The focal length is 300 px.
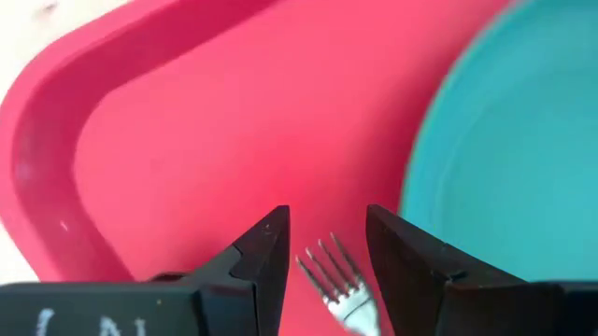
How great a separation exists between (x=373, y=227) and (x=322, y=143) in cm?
6.8

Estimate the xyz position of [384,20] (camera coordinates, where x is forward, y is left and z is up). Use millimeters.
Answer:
(158, -44, 79)

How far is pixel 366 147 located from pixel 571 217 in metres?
0.119

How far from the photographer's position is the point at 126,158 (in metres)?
0.144

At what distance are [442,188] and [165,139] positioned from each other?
0.454 ft

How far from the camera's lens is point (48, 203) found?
0.133 meters

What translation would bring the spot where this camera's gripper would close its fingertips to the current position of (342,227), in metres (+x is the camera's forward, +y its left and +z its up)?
(0.049, -0.011, -0.011)

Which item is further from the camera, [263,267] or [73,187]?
[73,187]

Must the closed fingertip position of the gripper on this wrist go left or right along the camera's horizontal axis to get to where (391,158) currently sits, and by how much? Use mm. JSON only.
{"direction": "right", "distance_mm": 38}

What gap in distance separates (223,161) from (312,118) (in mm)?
50

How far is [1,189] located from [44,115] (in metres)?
0.034

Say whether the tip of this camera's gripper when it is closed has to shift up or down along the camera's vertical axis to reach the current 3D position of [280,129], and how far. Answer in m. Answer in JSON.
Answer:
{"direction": "up", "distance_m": 0.040}

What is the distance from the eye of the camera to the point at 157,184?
5.74 inches

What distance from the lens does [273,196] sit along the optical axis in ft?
0.503

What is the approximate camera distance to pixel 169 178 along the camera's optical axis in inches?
5.77

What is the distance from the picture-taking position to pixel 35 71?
0.394 ft

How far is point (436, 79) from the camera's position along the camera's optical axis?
16.3cm

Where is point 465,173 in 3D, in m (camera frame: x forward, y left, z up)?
(0.154, -0.084, -0.001)

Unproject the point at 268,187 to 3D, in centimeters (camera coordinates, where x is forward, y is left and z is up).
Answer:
(15.3, 1.6, -0.8)

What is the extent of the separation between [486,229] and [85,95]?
0.205 metres

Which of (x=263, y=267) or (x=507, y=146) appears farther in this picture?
(x=507, y=146)

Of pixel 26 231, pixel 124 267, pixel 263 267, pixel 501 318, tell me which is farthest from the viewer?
pixel 124 267

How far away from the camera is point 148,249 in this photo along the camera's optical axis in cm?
14.6

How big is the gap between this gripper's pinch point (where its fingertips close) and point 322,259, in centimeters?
5.6

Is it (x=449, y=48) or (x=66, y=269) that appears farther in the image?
(x=449, y=48)

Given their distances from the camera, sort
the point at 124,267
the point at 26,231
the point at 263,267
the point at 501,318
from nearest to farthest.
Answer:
the point at 501,318 < the point at 263,267 < the point at 26,231 < the point at 124,267

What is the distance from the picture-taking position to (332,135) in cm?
15.6
